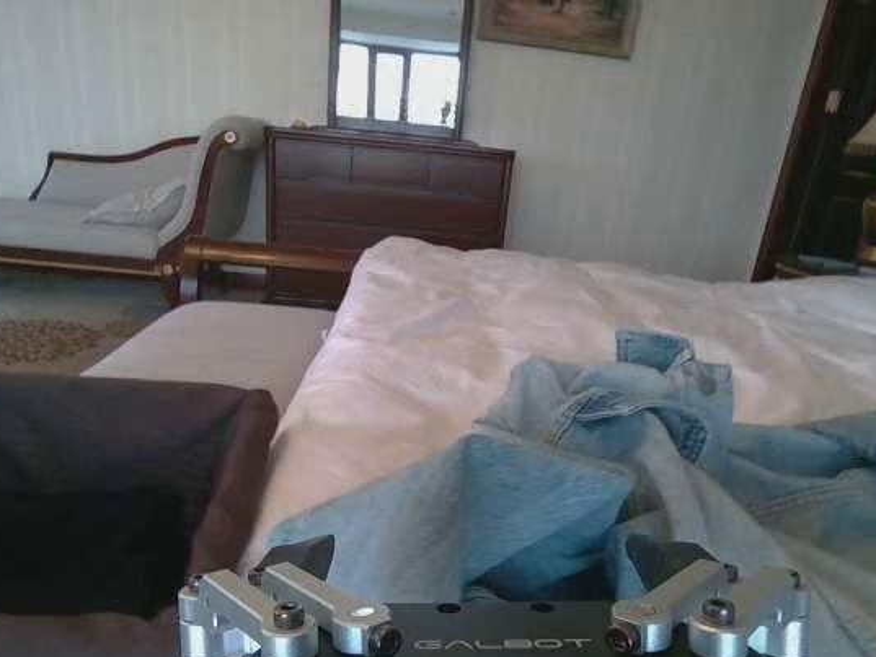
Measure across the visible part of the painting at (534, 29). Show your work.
Physical size ≈ 78.6 cm
Edges: (480, 29), (633, 29)
Size in pixels = 633 - 480 = 153 px
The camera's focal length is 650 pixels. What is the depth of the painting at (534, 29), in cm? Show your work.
Distance from the camera = focal length · physical size / size in pixels = 650 · 78.6 / 153 = 333.9 cm
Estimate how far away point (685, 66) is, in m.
3.34
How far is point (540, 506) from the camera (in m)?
0.30
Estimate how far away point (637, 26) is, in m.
3.26
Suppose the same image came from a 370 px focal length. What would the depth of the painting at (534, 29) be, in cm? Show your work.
Distance from the camera = focal length · physical size / size in pixels = 370 · 78.6 / 153 = 190.1 cm
